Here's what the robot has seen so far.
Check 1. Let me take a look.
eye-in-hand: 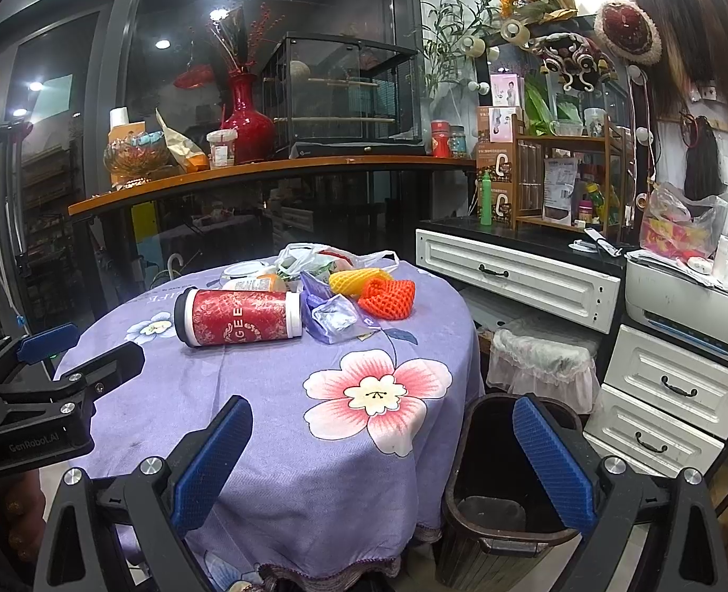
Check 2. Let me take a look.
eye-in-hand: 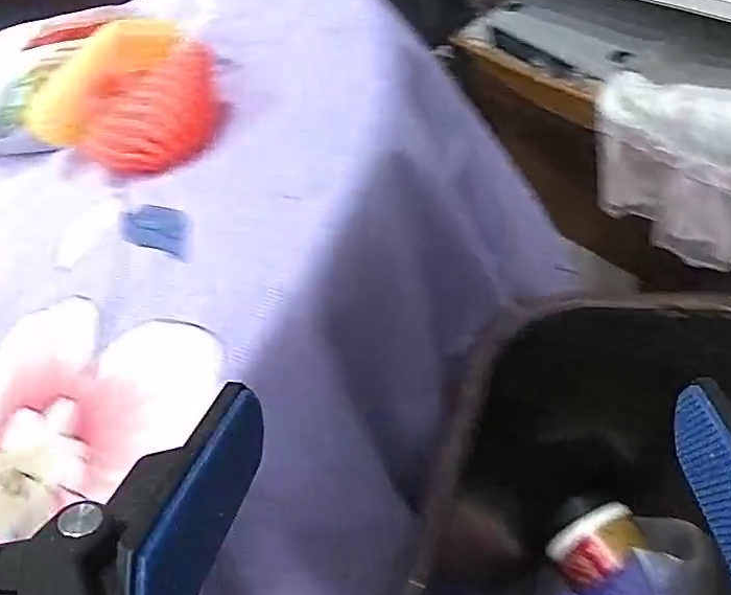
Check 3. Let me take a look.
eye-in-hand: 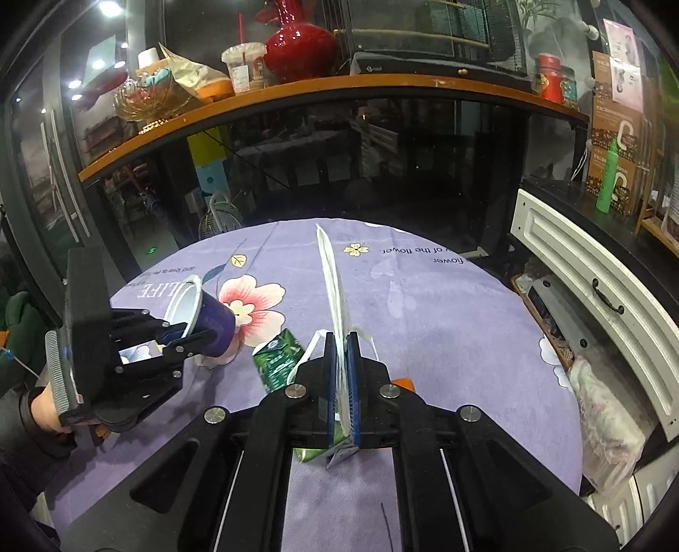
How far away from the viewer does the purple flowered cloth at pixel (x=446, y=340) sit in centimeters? 25.5 cm
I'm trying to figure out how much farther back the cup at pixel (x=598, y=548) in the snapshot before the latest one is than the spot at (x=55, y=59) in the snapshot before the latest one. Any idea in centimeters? 11.0 cm
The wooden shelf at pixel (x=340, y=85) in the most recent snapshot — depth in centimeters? 41.5 cm
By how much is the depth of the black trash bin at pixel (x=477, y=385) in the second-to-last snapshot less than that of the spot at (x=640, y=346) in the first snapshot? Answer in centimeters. 18.6 cm
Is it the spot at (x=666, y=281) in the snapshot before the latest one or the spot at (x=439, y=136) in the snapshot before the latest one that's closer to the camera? the spot at (x=439, y=136) in the snapshot before the latest one
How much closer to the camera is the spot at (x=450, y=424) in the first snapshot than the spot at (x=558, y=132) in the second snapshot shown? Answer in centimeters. 59.6 cm
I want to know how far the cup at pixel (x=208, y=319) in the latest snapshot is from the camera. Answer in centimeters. 23.3 cm
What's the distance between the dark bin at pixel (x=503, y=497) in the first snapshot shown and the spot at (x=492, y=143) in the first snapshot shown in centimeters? 118.5 cm
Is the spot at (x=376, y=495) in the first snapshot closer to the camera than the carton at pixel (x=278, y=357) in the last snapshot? no
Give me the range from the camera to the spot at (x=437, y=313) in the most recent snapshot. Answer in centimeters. 28.7 cm
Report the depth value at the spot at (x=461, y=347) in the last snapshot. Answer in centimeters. 24.4 cm
